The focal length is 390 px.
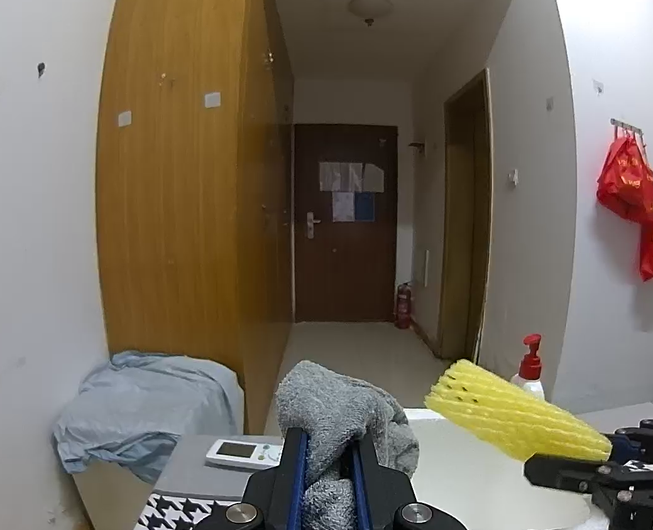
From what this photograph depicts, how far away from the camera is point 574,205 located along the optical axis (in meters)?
1.286

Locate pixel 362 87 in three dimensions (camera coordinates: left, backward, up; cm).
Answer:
(-37.3, -378.2, 189.4)

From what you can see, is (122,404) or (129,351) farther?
(129,351)

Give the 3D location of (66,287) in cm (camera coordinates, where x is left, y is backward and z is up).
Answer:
(91.1, -114.4, -3.6)

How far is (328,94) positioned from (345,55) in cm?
63.8

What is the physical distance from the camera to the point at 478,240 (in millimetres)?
2420

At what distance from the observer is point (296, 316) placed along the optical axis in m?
4.036

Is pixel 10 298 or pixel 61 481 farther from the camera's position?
pixel 61 481

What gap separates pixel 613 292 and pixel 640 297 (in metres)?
0.186

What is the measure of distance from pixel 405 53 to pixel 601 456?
3.574 m

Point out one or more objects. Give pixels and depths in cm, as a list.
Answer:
- grey sock (343, 423): 10.7 cm

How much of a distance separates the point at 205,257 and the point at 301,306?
2690 mm

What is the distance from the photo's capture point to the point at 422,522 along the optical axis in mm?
66

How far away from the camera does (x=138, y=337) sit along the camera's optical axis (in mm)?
1416

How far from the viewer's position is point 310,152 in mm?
3855

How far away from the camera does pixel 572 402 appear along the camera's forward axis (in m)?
1.355

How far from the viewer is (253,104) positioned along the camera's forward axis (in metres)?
1.633

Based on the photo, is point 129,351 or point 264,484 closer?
point 264,484
